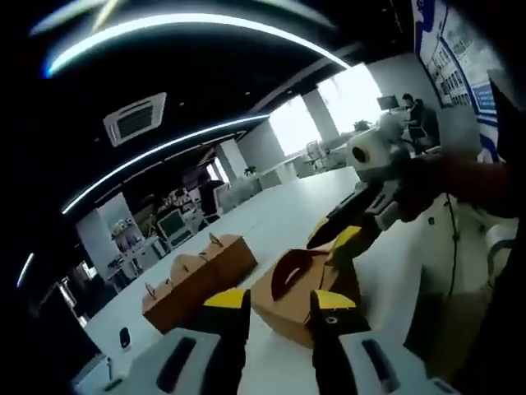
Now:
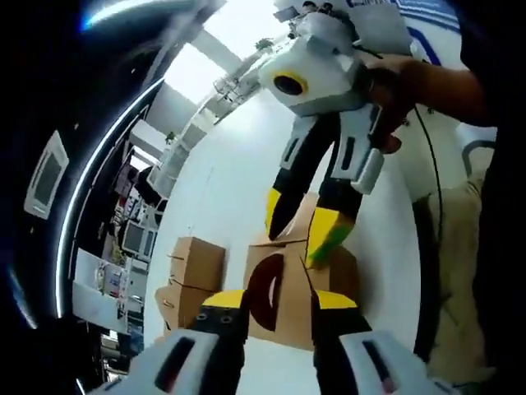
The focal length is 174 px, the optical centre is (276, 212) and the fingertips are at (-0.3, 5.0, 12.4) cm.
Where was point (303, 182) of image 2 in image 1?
[346, 221]
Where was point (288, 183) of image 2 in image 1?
[336, 216]
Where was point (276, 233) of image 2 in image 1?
[313, 246]
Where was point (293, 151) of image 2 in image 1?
[348, 199]
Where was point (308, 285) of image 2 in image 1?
[319, 282]
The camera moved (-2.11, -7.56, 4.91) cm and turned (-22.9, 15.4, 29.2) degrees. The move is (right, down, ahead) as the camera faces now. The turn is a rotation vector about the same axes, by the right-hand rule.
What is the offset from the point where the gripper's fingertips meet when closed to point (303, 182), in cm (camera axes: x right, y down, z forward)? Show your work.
Same point in image 1: (346, 221)
Lens distortion: small
With the camera's turn undone = (346, 221) rotated by (22.9, -15.4, -29.2) degrees = (279, 128)
Disparity in y = 128 - 182 = -54 px
Pixels from centre = 128 - 212 = -84 px
Depth = (focal length * move down - pixels from centre * move ahead) / disparity = (174 * (-7.56) - (-84) * 4.91) / (-54) = (-1315.44 - (-412.44)) / (-54) = -903 / (-54) = 16.7 cm
Right of the camera = (x - centre x) * depth / focal length = (303 - 276) * 16.7 / 174 = 2.6 cm
Down from the camera = (y - centre y) * depth / focal length = (182 - 212) * 16.7 / 174 = -2.9 cm
Offset = (right, down, depth) - fingertips = (2.6, -2.9, 16.7) - (-0.3, 5.0, 12.4) = (2.9, -7.9, 4.3) cm
Between the fingers? no
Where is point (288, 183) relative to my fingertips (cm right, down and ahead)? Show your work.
Same point in image 1: (336, 216)
Lens distortion: small
With the camera's turn undone = (336, 216) rotated by (22.9, -15.4, -29.2) degrees = (268, 127)
Disparity in y = 127 - 183 = -56 px
Pixels from centre = 127 - 212 = -85 px
Depth = (focal length * move down - pixels from centre * move ahead) / disparity = (174 * (-7.56) - (-85) * 4.91) / (-56) = (-1315.44 - (-417.35)) / (-56) = -898.09 / (-56) = 16.0 cm
Right of the camera = (x - centre x) * depth / focal length = (288 - 276) * 16.0 / 174 = 1.1 cm
Down from the camera = (y - centre y) * depth / focal length = (183 - 212) * 16.0 / 174 = -2.7 cm
Offset = (right, down, depth) - fingertips = (1.1, -2.7, 16.0) - (-0.3, 5.0, 12.4) = (1.4, -7.7, 3.6) cm
Between the fingers? no
